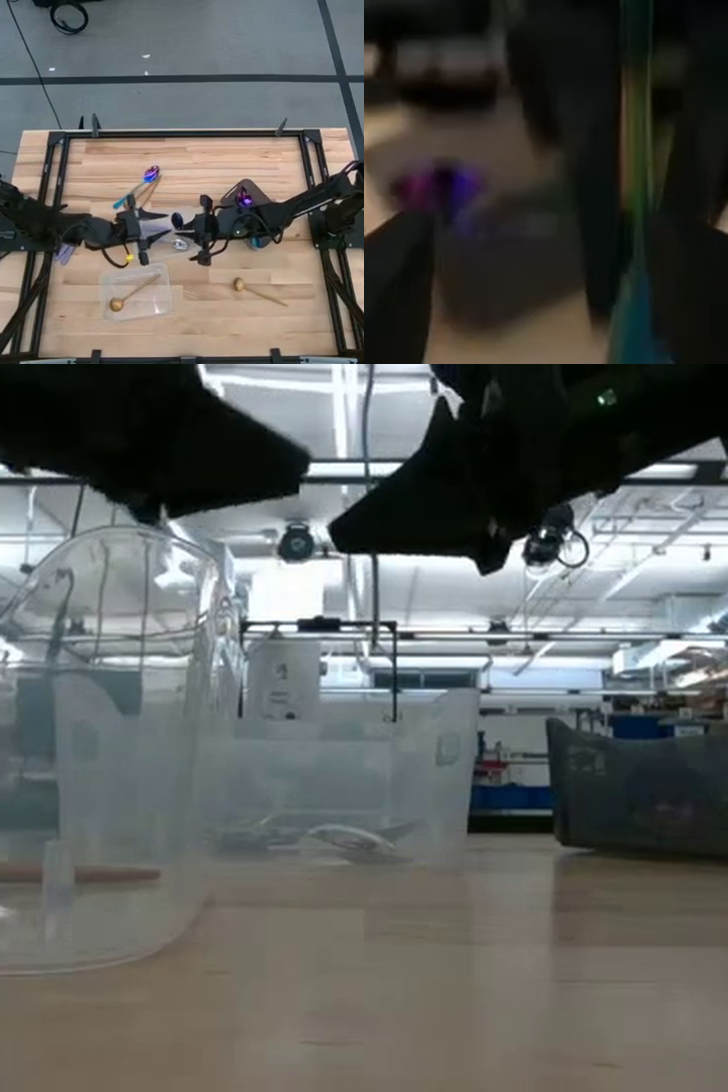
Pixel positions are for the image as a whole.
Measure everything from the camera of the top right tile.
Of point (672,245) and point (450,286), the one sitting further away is point (450,286).
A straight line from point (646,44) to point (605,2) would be 0.021 m long.
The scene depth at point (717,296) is 0.085 m.
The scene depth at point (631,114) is 0.150 m.
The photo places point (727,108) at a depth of 0.156 m.
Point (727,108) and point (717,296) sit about 0.081 m from each other.
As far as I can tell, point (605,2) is 0.171 m from the camera.
